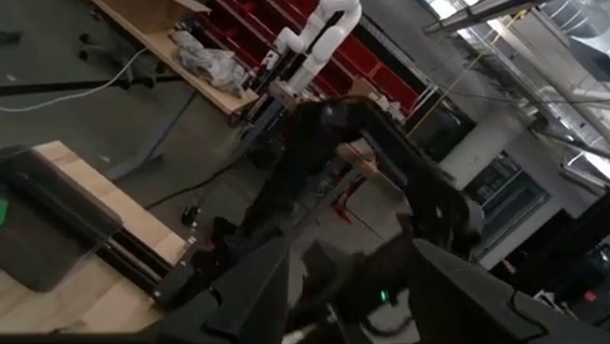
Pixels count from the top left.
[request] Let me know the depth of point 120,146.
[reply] around 8.7 ft
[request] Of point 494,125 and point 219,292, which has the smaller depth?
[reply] point 219,292
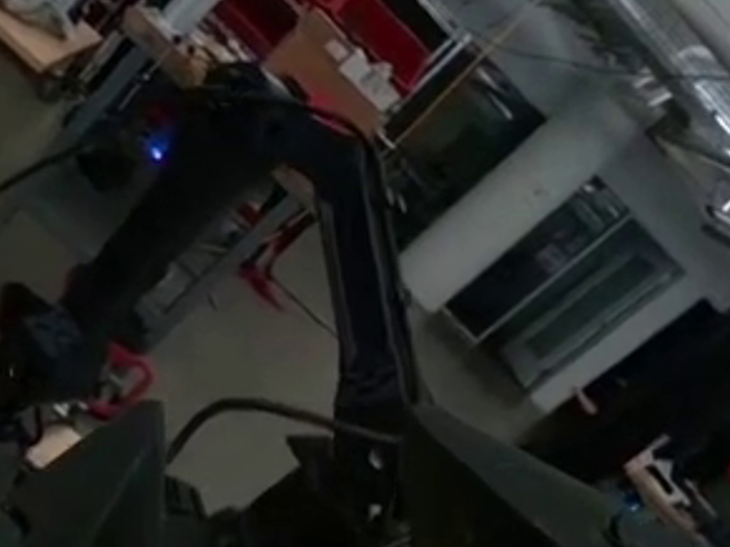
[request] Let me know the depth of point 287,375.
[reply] around 13.5 ft
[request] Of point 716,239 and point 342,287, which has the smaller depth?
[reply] point 342,287
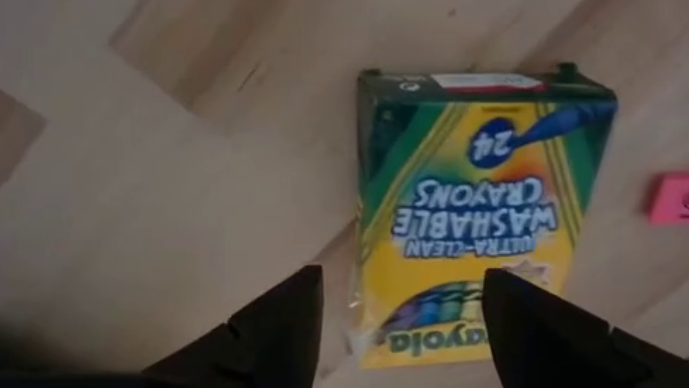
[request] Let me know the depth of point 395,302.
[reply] around 0.5 ft
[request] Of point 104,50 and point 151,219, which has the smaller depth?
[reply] point 104,50
